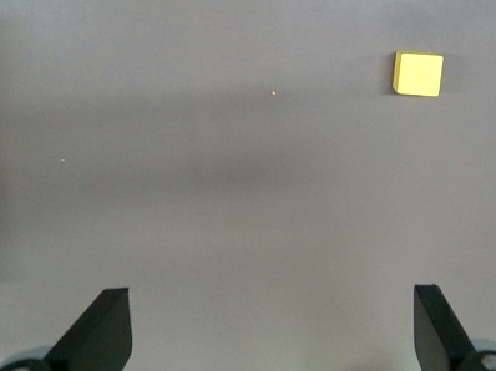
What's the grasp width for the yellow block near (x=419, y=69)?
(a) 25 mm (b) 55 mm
(b)
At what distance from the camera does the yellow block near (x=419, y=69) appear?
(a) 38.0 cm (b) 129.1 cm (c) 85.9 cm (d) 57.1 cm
(d)
